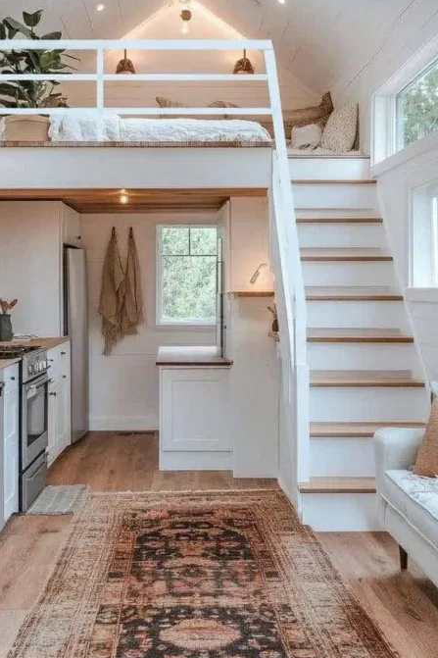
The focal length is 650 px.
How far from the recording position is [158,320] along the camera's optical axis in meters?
6.26

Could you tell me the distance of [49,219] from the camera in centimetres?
517

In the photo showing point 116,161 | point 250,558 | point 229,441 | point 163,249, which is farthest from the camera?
point 163,249

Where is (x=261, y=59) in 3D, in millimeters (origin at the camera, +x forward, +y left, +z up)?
(6611, -443, 2820)

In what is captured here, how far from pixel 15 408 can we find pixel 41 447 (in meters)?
0.55

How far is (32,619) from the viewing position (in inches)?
104

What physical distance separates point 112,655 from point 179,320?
410 centimetres

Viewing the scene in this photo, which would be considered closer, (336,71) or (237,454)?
(237,454)

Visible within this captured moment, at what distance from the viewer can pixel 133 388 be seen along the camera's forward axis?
20.6ft

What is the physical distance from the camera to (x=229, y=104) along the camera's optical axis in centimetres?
651

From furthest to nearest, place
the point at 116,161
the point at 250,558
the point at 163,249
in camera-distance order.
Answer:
the point at 163,249 > the point at 116,161 > the point at 250,558

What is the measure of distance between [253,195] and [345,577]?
2662 millimetres

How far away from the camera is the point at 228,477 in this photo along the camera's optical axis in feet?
15.6

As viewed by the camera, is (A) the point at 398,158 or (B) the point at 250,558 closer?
(B) the point at 250,558

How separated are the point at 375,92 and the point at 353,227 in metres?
1.05

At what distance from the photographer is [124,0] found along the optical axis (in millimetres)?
5861

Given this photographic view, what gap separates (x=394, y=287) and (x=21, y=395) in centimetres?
253

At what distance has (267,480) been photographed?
15.4ft

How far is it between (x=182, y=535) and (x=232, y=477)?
4.09 ft

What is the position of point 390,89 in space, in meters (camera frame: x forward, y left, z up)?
(4.66, -1.25, 1.74)

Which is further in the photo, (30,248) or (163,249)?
(163,249)

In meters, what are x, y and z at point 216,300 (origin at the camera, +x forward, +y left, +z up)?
(5.74, 0.03, 0.26)

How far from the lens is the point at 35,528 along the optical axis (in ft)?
11.9
